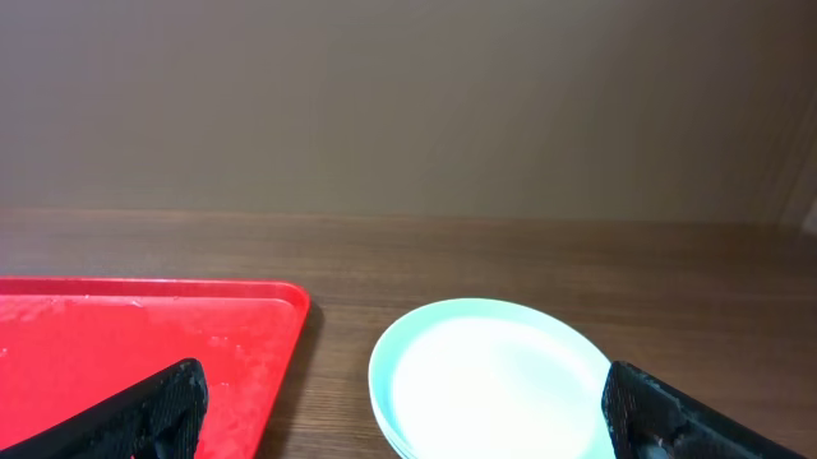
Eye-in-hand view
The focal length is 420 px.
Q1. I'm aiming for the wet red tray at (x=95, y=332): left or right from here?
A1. In this image, the wet red tray at (x=95, y=332) sits on the gripper's left.

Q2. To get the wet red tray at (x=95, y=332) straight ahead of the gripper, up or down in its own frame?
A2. For pointing at the wet red tray at (x=95, y=332), the required vertical shift in the gripper frame is down.

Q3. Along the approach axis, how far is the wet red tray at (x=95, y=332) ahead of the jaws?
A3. Counting only the direction the gripper points, the wet red tray at (x=95, y=332) is ahead of the jaw tips by 23.3 centimeters.

